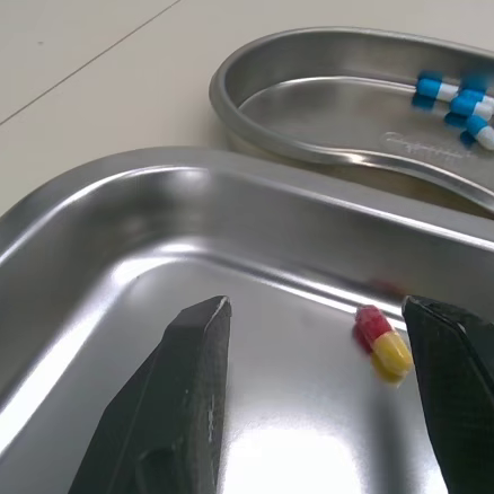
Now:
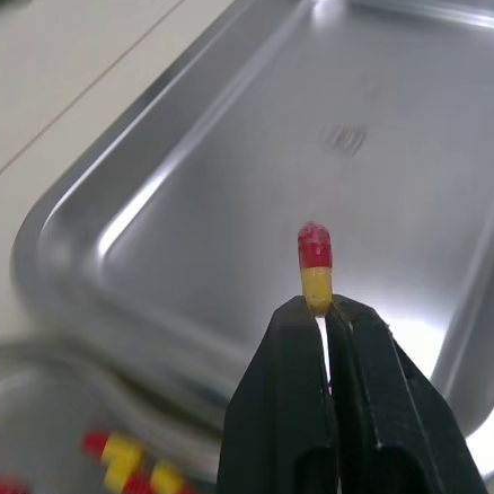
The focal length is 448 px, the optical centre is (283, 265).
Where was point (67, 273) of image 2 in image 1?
out of view
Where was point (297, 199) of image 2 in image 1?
out of view
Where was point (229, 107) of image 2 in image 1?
out of view
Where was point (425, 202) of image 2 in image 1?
out of view
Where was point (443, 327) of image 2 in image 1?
out of view
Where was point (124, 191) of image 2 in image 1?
out of view
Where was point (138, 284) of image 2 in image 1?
out of view
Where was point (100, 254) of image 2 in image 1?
out of view
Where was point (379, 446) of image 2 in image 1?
on the gripper
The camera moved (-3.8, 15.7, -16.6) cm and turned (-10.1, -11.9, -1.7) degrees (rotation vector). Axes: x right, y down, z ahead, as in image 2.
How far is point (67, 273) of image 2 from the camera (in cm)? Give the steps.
Match in image 1: out of view, so can't triangulate
Depth ≈ 18.8 cm
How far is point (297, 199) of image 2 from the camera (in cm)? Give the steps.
Match in image 1: out of view, so can't triangulate
Depth ≈ 21.8 cm
